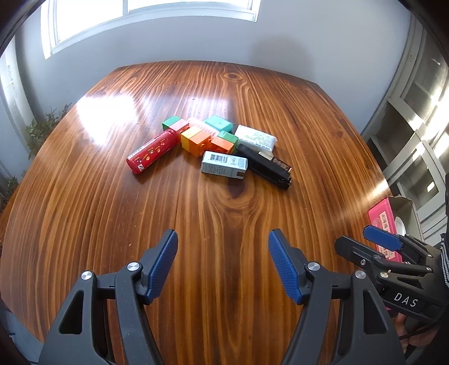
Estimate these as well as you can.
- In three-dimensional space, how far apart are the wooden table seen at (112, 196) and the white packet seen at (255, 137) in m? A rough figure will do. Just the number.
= 0.25
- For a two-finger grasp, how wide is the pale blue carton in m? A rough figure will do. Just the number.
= 0.03
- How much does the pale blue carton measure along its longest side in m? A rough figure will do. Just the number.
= 0.07
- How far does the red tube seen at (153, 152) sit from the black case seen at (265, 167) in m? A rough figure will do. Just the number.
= 0.17
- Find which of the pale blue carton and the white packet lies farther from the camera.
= white packet
